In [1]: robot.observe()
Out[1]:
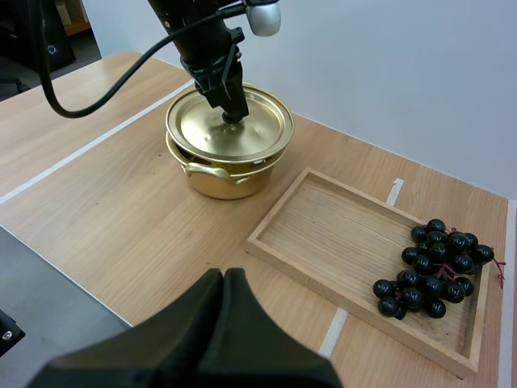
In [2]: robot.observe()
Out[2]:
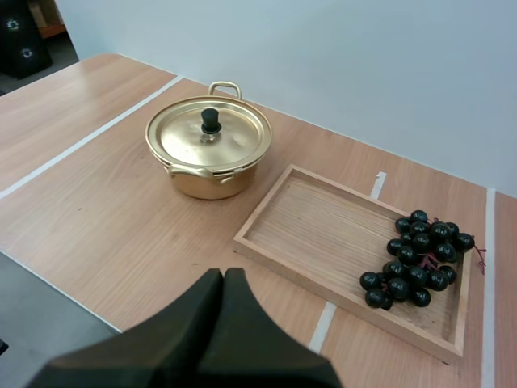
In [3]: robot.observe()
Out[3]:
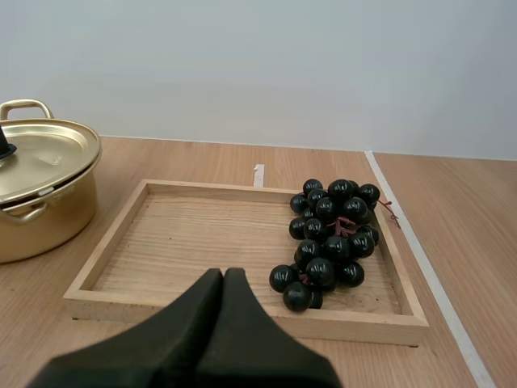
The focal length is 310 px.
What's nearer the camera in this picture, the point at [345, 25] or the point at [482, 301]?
The point at [482, 301]
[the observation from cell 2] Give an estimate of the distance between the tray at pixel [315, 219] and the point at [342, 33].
Roughly 11 inches
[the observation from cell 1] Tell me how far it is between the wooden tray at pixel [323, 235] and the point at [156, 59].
Roughly 22 inches
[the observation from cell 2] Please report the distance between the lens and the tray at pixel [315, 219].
Roughly 16 inches
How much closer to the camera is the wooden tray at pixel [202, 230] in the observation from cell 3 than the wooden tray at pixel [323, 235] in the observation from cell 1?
4 inches
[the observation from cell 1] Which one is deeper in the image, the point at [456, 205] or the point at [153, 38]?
The point at [153, 38]
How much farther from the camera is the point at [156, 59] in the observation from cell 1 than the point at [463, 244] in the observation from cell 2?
13 inches
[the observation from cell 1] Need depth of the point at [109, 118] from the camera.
Roughly 22 inches
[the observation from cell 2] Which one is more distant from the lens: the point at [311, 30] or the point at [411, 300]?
The point at [311, 30]
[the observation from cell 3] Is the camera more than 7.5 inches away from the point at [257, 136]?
Yes
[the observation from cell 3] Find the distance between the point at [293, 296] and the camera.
Roughly 8 inches
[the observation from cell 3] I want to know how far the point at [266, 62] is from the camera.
Roughly 16 inches
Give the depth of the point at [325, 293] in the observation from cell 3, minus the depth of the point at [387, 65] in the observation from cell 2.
-8 inches
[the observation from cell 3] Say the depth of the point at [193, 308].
Roughly 3 inches
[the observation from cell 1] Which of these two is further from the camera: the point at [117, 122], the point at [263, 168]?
The point at [117, 122]
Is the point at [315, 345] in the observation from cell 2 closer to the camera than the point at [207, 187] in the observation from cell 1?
Yes
